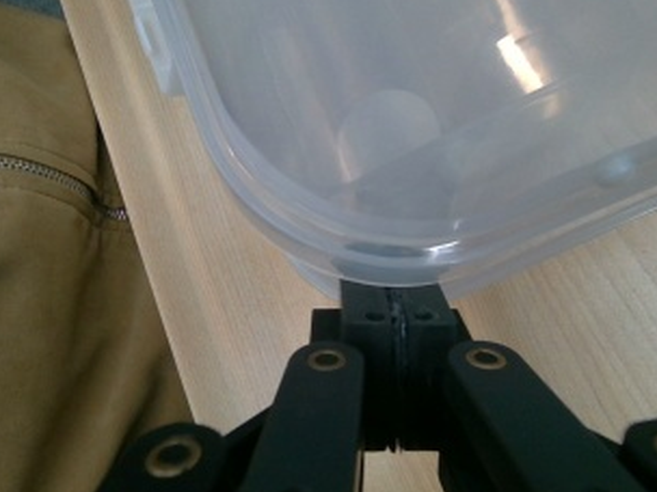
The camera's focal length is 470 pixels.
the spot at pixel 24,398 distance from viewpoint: 21.4 cm
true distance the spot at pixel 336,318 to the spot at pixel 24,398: 19.3 cm
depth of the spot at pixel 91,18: 28.5 cm
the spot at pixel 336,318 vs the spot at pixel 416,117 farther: The spot at pixel 416,117
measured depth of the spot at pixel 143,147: 26.1 cm
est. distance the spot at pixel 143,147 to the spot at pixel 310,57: 10.5 cm
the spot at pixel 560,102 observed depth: 21.2 cm
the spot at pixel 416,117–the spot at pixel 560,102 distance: 6.6 cm
